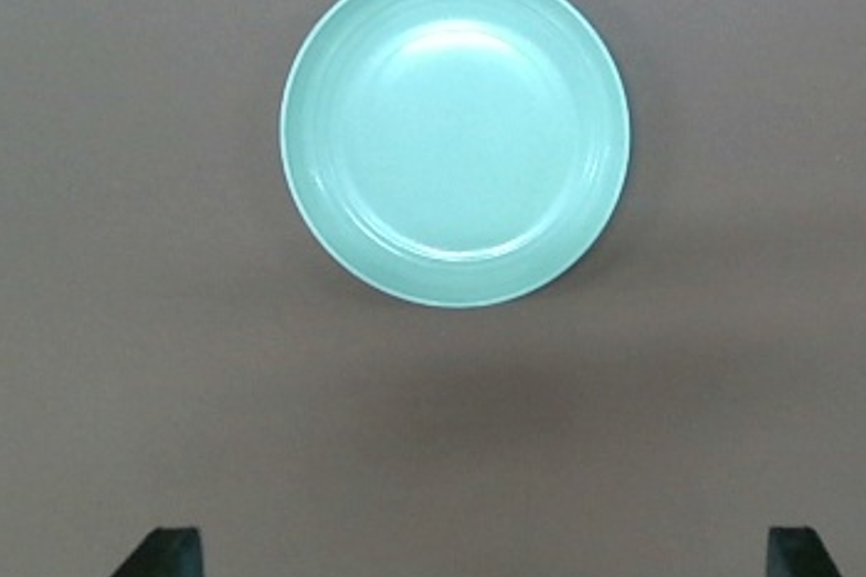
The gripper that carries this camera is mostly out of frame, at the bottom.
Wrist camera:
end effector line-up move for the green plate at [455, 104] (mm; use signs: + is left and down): [44, -76]
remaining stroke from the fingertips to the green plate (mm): 401
